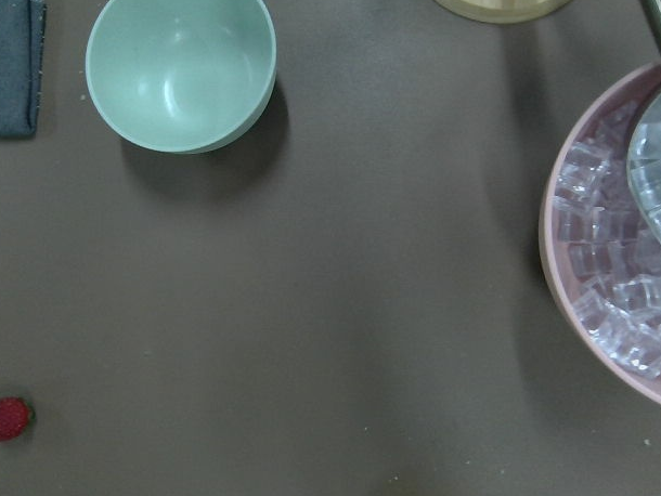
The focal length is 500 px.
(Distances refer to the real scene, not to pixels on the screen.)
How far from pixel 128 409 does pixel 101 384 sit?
0.095 ft

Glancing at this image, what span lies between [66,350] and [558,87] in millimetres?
426

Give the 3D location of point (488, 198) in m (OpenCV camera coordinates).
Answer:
(0.117, -0.036, 0.369)

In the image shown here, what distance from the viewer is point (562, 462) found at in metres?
0.353

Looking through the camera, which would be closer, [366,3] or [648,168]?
[648,168]

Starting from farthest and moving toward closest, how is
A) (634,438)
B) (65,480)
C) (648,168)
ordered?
(65,480), (634,438), (648,168)

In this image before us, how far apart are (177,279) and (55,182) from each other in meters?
0.129

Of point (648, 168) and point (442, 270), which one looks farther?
point (442, 270)

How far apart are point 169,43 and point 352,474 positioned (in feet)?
1.162

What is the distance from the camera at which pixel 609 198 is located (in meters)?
0.318

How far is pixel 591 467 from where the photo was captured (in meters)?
0.351

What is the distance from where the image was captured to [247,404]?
375mm

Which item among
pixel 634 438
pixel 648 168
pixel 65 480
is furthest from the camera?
pixel 65 480

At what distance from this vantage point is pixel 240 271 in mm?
383

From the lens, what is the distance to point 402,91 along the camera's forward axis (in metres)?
0.382

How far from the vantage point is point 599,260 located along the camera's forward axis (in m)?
0.319

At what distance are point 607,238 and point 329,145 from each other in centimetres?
20.2

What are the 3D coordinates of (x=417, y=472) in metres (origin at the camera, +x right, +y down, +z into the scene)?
(0.063, 0.162, 0.361)

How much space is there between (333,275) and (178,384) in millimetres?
144

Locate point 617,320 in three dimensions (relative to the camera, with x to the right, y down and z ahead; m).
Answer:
(0.178, 0.045, 0.309)

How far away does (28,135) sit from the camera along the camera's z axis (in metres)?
0.406

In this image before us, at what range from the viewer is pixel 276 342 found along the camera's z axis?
0.376m
